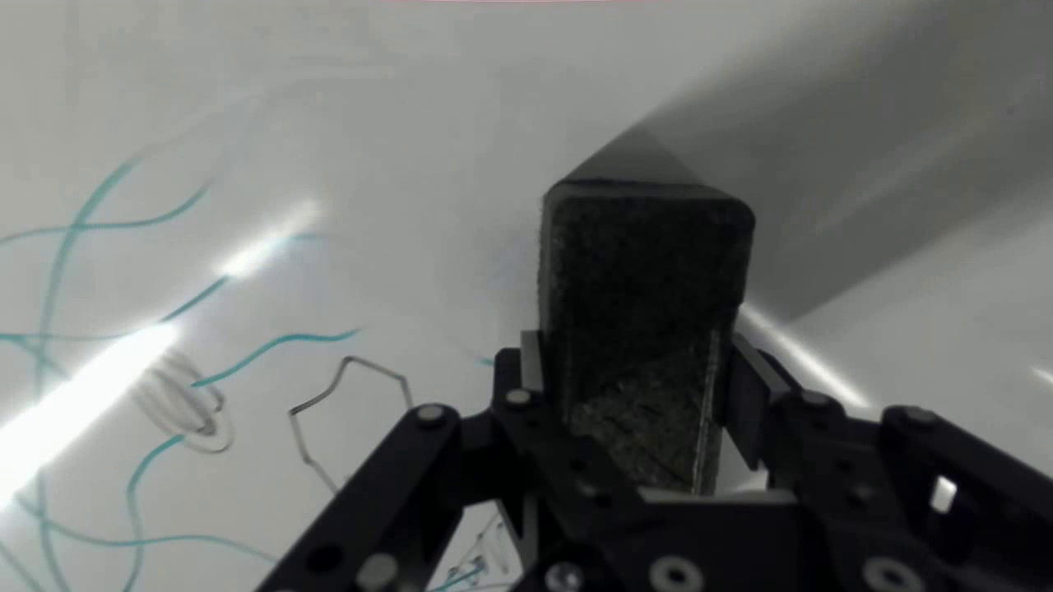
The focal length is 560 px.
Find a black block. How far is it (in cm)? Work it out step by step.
Pixel: (646, 284)
Edge pixels: (541, 316), (728, 343)
Size in pixels = √((728 − 541)² + (343 − 316)²) = 189 px
True size ≈ 4.8 cm
Depth = focal length × true size / size in pixels = 560 × 4.8 / 189 = 14.2 cm
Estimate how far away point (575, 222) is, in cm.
13.2
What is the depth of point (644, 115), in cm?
14.9
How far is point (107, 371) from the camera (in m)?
0.167
